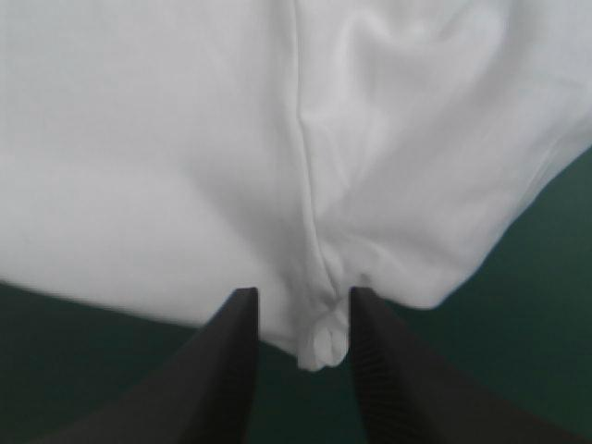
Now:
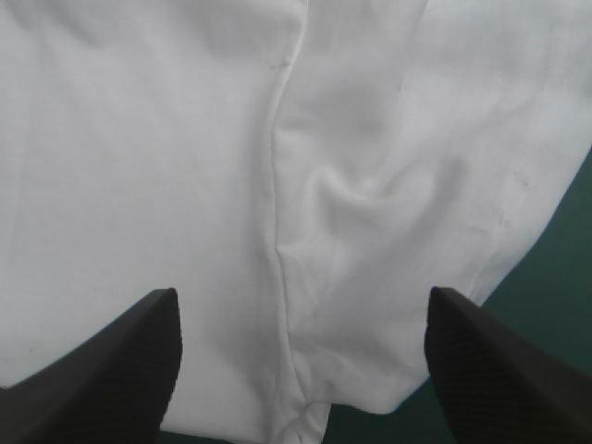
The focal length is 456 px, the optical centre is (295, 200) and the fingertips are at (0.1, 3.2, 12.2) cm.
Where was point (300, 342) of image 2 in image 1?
[328, 230]
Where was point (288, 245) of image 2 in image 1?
[313, 112]
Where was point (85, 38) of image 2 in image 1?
out of view
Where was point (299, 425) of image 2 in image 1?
[329, 319]
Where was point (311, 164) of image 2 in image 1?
[346, 9]
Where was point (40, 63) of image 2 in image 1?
out of view
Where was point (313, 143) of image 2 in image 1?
out of view
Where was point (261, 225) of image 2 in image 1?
[281, 85]
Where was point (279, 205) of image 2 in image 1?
[304, 60]
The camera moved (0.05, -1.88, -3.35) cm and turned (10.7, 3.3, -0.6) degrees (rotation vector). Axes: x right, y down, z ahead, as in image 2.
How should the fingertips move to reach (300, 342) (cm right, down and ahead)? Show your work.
Match in image 1: (328, 230)
Lens distortion: small
Without the rotation = (328, 230) rotated by (-10.7, -3.3, 0.6) degrees = (301, 318)
Disparity in y = 318 - 342 = -24 px
Pixels from centre = 318 - 200 = 118 px
Depth = (focal length * move down - pixels from centre * move ahead) / disparity = (456 * (-1.88) - 118 * (-3.35)) / (-24) = (-857.28 - (-395.3)) / (-24) = -461.98 / (-24) = 19.2 cm
Right of the camera = (x - centre x) * depth / focal length = (300 - 295) * 19.2 / 456 = 0.2 cm
Down from the camera = (y - centre y) * depth / focal length = (342 - 200) * 19.2 / 456 = 6.0 cm
Offset = (right, down, depth) - fingertips = (0.2, 6.0, 19.2) - (0.1, 3.2, 12.2) = (0.1, 2.8, 7.0) cm
Would the fingertips close on that exact spot? no
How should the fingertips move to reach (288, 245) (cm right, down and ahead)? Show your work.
Match in image 1: (313, 112)
Lens distortion: small
Without the rotation = (313, 112) rotated by (-10.7, -3.3, 0.6) degrees = (287, 198)
Disparity in y = 198 - 245 = -47 px
Pixels from centre = 198 - 200 = -2 px
Depth = (focal length * move down - pixels from centre * move ahead) / disparity = (456 * (-1.88) - (-2) * (-3.35)) / (-47) = (-857.28 - 6.7) / (-47) = -863.98 / (-47) = 18.4 cm
Right of the camera = (x - centre x) * depth / focal length = (288 - 295) * 18.4 / 456 = -0.3 cm
Down from the camera = (y - centre y) * depth / focal length = (245 - 200) * 18.4 / 456 = 1.8 cm
Offset = (right, down, depth) - fingertips = (-0.3, 1.8, 18.4) - (0.1, 3.2, 12.2) = (-0.4, -1.4, 6.2) cm
Would the fingertips close on that exact spot? no
